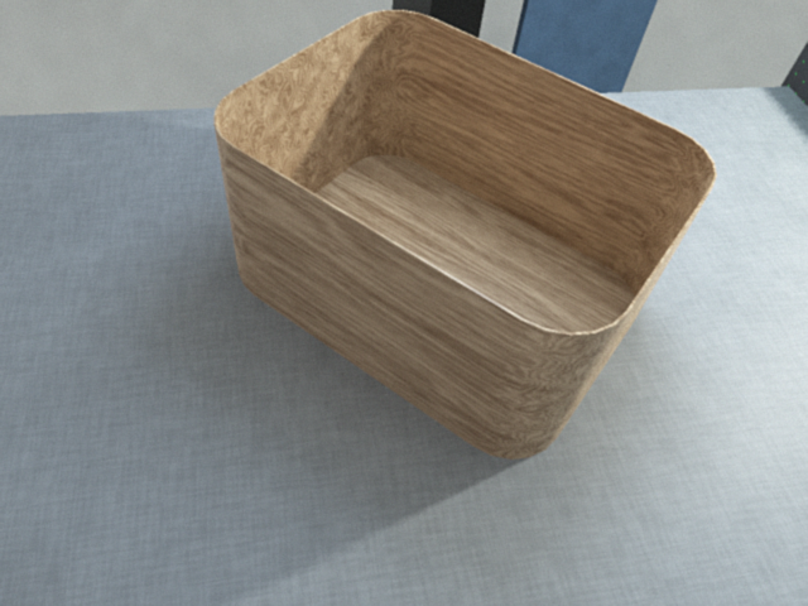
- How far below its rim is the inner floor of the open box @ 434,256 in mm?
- 153 mm.
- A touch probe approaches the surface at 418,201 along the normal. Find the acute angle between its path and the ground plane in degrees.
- 90 deg.
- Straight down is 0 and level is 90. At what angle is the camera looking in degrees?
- 39 deg.
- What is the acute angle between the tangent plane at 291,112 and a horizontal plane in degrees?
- 90 deg.
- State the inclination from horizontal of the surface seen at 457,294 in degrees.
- 90 deg.
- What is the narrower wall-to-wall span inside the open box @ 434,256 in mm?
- 227 mm.
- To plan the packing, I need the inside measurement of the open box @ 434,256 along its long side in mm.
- 307 mm.
